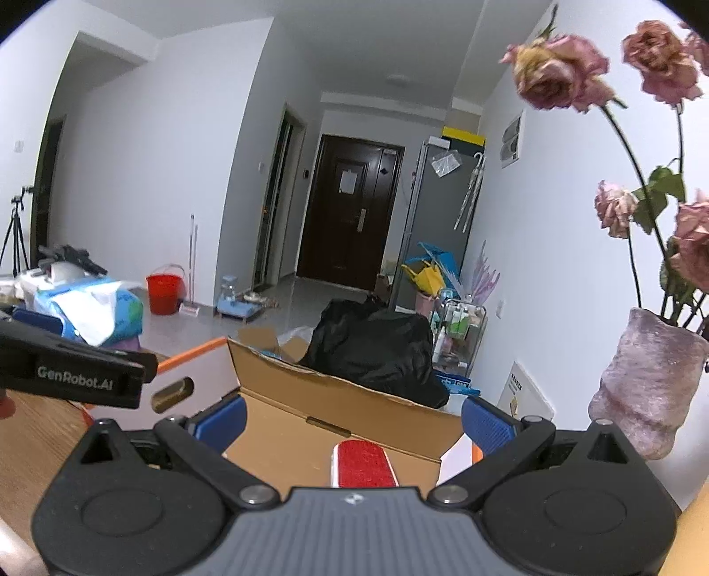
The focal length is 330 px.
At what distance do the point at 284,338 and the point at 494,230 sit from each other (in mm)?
1497

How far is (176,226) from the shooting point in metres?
2.39

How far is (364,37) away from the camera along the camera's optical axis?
2145 millimetres

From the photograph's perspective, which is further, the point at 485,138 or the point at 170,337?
the point at 485,138

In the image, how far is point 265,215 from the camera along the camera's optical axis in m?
3.33

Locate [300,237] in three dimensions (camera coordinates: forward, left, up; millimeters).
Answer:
(4496, 781, 1159)

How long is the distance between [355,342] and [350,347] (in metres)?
0.03

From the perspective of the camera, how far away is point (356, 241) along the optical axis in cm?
445.0

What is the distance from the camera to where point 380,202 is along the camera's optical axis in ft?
14.01

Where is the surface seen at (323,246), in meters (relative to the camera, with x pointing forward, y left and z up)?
(4.511, 0.454, 1.027)

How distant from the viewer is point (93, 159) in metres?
2.28

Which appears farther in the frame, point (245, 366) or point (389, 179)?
point (389, 179)

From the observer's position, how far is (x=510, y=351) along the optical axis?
4.357 ft

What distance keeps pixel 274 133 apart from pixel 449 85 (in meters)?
1.95

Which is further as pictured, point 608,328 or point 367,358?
point 367,358

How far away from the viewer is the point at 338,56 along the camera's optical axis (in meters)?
2.59

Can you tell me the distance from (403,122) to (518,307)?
3.63 m

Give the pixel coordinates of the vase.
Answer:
[643,386]
